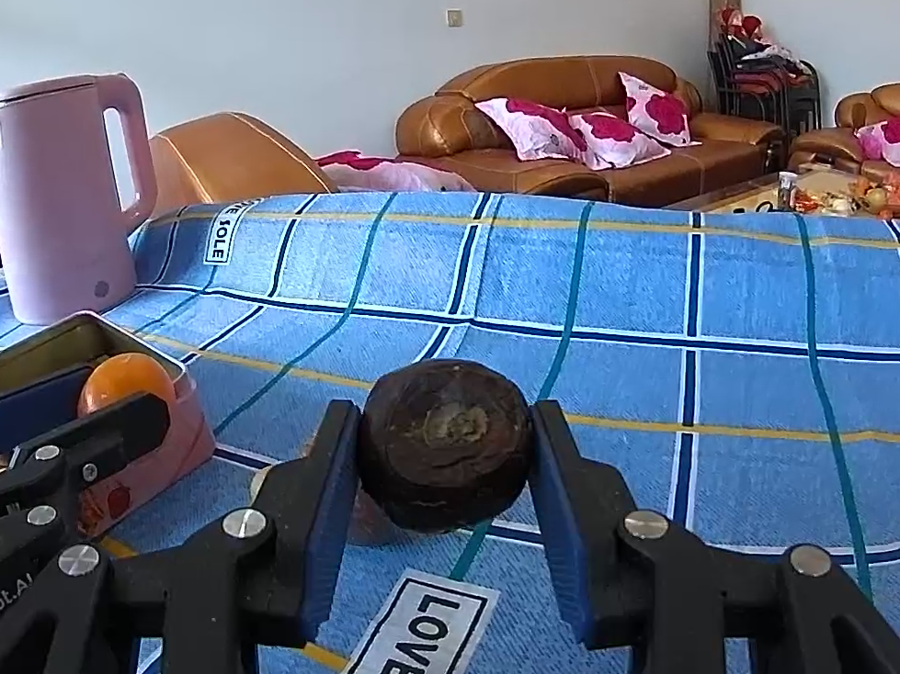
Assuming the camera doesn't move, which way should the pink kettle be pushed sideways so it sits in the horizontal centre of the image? right
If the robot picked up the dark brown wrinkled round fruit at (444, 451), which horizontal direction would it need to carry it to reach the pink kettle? left
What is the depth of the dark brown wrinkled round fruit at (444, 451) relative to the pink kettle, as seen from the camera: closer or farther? closer
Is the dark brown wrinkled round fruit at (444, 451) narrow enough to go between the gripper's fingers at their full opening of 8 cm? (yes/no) yes
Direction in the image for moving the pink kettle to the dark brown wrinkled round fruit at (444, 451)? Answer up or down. down
